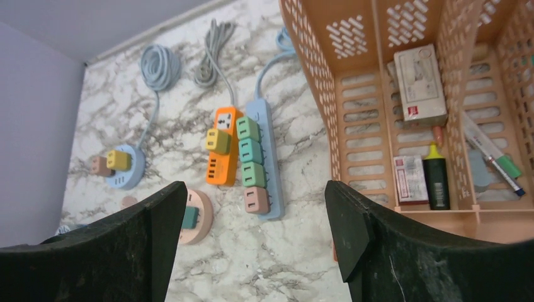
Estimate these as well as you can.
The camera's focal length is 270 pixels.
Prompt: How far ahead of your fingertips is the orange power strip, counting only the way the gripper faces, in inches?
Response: ~9.1 inches.

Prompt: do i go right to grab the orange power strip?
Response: No.

